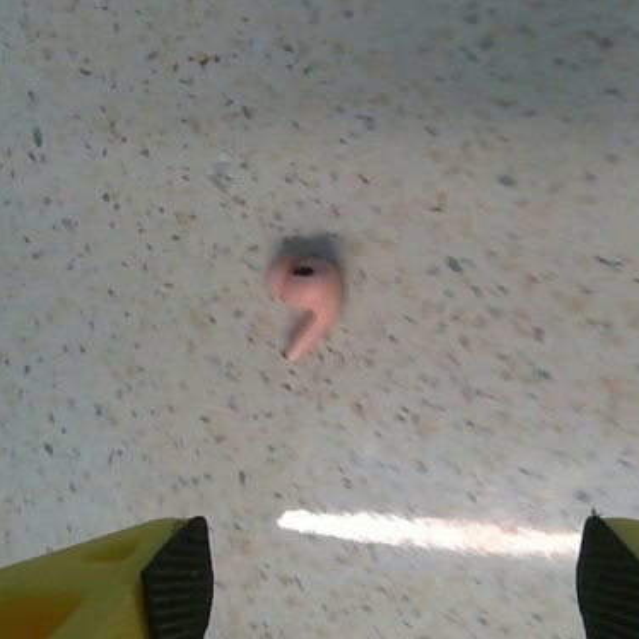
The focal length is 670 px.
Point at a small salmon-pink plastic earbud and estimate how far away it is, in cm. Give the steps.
Position in the image: (306, 284)
Edges: (298, 258), (319, 341)
Size in pixels = sqrt((319 - 298)**2 + (341 - 258)**2) = 86 px
Real size ~ 2.5 cm
Depth = focal length * real size / size in pixels = 670 * 2.5 / 86 = 19.5 cm
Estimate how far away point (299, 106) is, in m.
0.19
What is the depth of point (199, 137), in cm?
19.5
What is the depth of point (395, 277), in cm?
18.8
